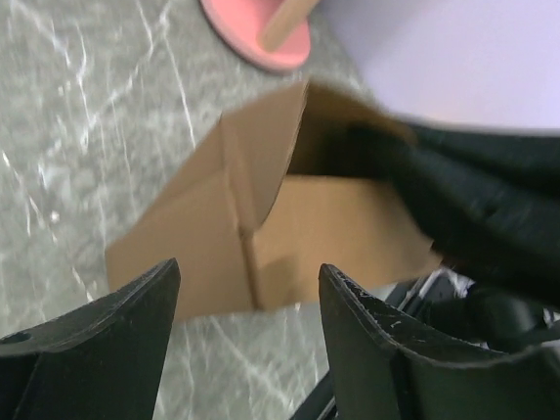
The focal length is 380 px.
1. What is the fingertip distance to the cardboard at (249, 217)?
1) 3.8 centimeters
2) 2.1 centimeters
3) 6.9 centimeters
2
